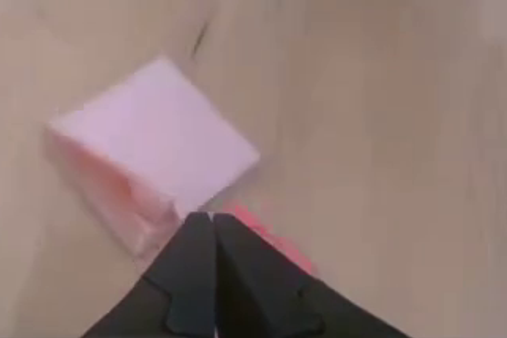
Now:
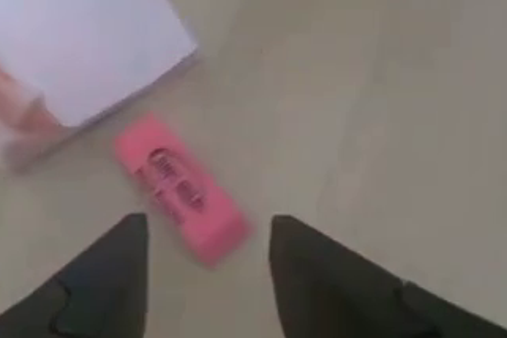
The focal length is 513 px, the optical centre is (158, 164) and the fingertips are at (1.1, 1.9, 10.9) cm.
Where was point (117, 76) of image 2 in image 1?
[211, 180]
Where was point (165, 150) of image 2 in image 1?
[253, 228]
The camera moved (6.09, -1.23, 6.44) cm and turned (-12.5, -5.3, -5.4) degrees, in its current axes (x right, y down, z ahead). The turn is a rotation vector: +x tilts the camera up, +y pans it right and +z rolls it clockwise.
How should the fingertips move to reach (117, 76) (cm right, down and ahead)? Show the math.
Match in image 1: (211, 180)
Lens distortion: small
Without the rotation = (211, 180) rotated by (12.5, 5.3, 5.4) degrees = (265, 74)
Parallax in x = 265 - 117 = 148 px
Pixels from centre = 265 - 158 = 107 px
Depth = (focal length · move right - pixels from centre · move ahead) / parallax = (513 · 6.09 - 107 · 6.44) / 148 = (3124.17 - 689.08) / 148 = 2435.09 / 148 = 16.5 cm
Right of the camera = (x - centre x) · depth / focal length = (117 - 158) · 16.5 / 513 = -1.3 cm
Down from the camera = (y - centre y) · depth / focal length = (76 - 164) · 16.5 / 513 = -2.8 cm
Offset = (right, down, depth) - fingertips = (-1.3, -2.8, 16.5) - (1.1, 1.9, 10.9) = (-2.4, -4.7, 5.6) cm
Between the fingers? no
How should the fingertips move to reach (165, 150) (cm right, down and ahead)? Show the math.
Match in image 1: (253, 228)
Lens distortion: small
Without the rotation = (253, 228) rotated by (12.5, 5.3, 5.4) degrees = (301, 127)
Parallax in x = 301 - 165 = 136 px
Pixels from centre = 301 - 158 = 143 px
Depth = (focal length · move right - pixels from centre · move ahead) / parallax = (513 · 6.09 - 143 · 6.44) / 136 = (3124.17 - 920.92) / 136 = 2203.25 / 136 = 16.2 cm
Right of the camera = (x - centre x) · depth / focal length = (165 - 158) · 16.2 / 513 = 0.2 cm
Down from the camera = (y - centre y) · depth / focal length = (150 - 164) · 16.2 / 513 = -0.4 cm
Offset = (right, down, depth) - fingertips = (0.2, -0.4, 16.2) - (1.1, 1.9, 10.9) = (-0.9, -2.3, 5.3) cm
Between the fingers? no
